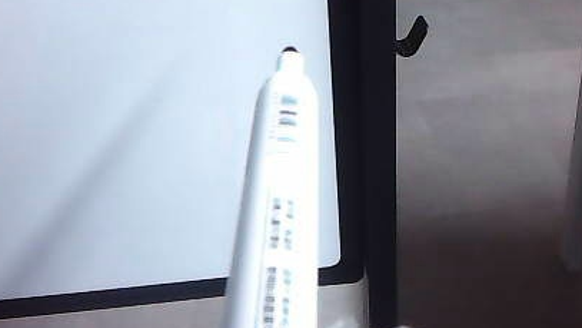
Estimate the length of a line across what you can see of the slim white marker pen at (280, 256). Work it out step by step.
True size ≈ 1.4 cm
Edge pixels: (233, 253), (317, 260)
Size in pixels = √((317 − 233)² + (260 − 253)²) = 84 px
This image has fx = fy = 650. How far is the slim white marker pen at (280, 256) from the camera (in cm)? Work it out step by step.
Depth = focal length × true size ÷ size in pixels = 650 × 1.4 ÷ 84 = 10.8 cm
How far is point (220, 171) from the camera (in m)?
0.436
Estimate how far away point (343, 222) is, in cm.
46.2
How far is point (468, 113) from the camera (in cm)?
209.0
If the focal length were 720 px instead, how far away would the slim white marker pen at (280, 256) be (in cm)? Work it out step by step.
Depth = focal length × true size ÷ size in pixels = 720 × 1.4 ÷ 84 = 12.0 cm
